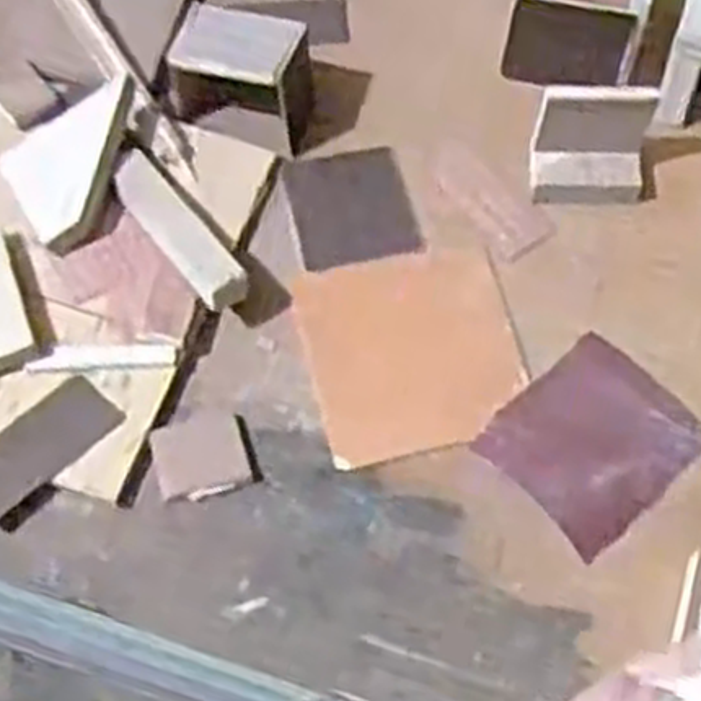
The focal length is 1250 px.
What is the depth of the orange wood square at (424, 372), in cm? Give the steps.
Edge pixels: (309, 378), (514, 330)
Physical span ≈ 10.8 cm
Apparent span = sqrt((514 - 309)^2 + (378 - 330)^2) = 211 px
Distance = focal length * physical span / apparent span = 1250 * 10.8 / 211 = 64.0 cm
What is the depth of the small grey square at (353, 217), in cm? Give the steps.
Edge pixels: (290, 219), (409, 195)
Physical span ≈ 6.6 cm
Apparent span = sqrt((409 - 290)^2 + (219 - 195)^2) = 121 px
Distance = focal length * physical span / apparent span = 1250 * 6.6 / 121 = 68.2 cm
